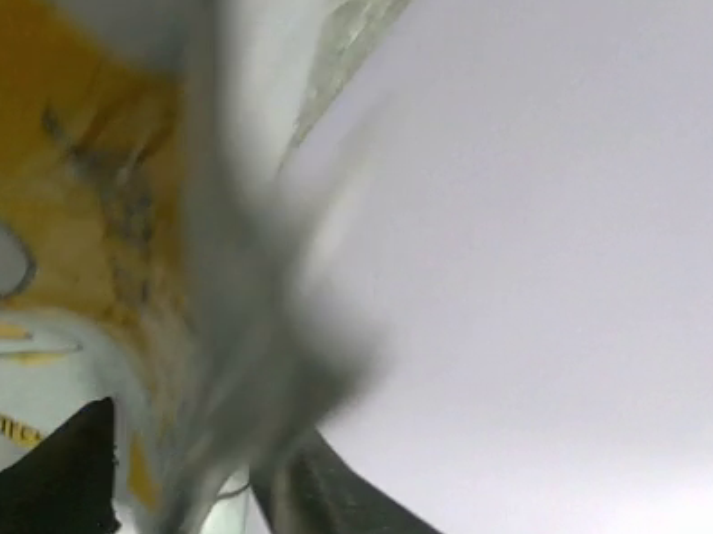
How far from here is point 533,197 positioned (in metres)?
0.809

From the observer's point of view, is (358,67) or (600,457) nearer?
(600,457)

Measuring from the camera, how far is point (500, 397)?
77.8 centimetres

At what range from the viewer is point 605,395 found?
76.9cm

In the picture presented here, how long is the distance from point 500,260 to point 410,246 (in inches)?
3.48

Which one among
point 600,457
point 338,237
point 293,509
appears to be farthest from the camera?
point 338,237

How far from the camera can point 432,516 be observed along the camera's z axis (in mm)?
765

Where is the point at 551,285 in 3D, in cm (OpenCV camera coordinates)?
(18.3, 2.0, 79.1)

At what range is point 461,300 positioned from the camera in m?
0.799

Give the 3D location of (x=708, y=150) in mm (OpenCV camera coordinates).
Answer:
(321, -106, 797)

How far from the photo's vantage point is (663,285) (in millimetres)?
780

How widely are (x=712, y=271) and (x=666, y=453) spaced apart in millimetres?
173

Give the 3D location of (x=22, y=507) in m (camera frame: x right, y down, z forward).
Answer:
(-0.039, 0.028, 0.085)

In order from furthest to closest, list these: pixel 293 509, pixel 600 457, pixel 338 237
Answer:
pixel 338 237, pixel 600 457, pixel 293 509

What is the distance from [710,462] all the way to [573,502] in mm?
123

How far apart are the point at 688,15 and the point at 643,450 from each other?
0.415 meters

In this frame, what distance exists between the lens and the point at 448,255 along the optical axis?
80.8cm

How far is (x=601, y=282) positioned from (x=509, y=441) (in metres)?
0.174

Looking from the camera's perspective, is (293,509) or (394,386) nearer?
(293,509)

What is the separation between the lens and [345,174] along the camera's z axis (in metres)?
0.836

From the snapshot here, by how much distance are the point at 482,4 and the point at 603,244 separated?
275 millimetres

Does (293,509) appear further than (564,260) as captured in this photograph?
No

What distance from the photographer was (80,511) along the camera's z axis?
4.10 inches
